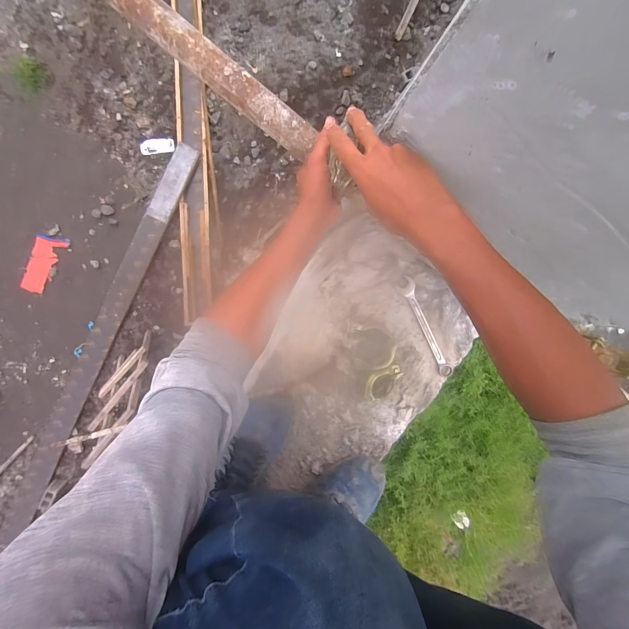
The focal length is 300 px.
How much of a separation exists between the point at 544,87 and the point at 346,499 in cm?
58.2

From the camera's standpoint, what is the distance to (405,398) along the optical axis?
1.870 ft

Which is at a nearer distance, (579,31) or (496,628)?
(579,31)

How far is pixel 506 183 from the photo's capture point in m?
0.294

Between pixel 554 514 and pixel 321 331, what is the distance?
37.5 centimetres

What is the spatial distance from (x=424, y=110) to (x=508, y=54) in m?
0.096

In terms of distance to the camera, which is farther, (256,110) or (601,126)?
(256,110)

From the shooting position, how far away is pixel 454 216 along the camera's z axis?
11.33 inches

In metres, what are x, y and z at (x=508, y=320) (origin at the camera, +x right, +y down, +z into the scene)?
(0.170, 0.005, 0.266)

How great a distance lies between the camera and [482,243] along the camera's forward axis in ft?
0.944

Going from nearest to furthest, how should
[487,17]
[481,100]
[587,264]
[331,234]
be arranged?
[487,17] → [481,100] → [587,264] → [331,234]

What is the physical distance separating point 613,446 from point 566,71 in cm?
25.6

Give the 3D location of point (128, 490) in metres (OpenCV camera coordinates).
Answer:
(-0.111, 0.105, 0.181)

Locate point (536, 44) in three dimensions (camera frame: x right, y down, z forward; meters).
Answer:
(0.134, -0.163, 0.184)

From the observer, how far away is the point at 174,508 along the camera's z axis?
0.181 m

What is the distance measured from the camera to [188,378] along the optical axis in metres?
0.271

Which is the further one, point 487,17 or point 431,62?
point 431,62

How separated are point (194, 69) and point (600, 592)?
2.141 ft

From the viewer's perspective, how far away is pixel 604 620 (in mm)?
178

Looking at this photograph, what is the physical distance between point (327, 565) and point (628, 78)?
0.293 m

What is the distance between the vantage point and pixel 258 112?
16.92 inches

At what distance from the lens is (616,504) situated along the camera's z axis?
21.1cm

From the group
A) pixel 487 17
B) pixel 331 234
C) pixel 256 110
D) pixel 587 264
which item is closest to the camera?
pixel 487 17
